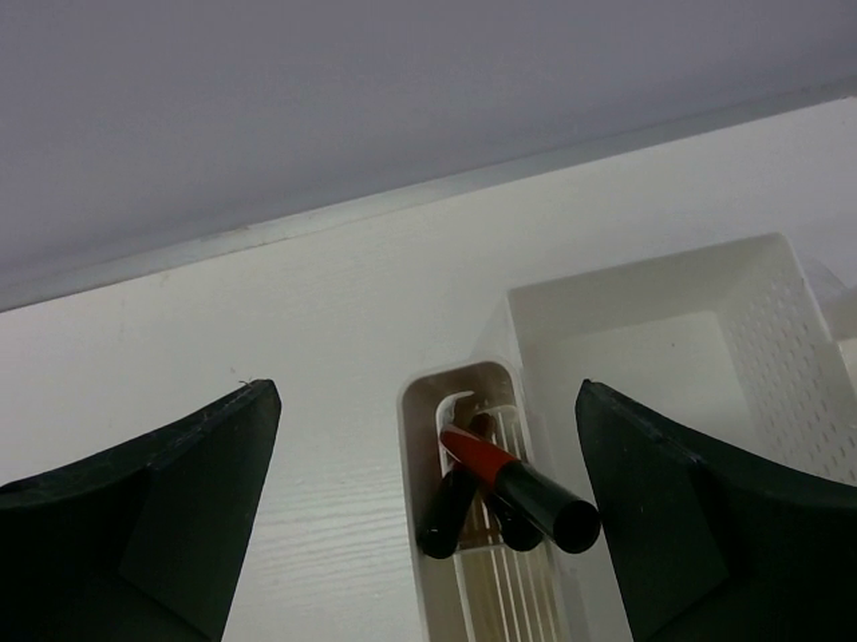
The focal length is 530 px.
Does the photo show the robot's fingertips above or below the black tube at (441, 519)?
Above.
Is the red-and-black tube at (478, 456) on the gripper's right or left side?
Right.
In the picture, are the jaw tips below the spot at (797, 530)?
No.
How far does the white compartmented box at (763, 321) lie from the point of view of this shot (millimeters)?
245 mm.
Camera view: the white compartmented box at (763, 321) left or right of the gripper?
Right.
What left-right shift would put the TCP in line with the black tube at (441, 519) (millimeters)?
6 mm to the right.
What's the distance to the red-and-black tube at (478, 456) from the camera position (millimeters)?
181 mm.
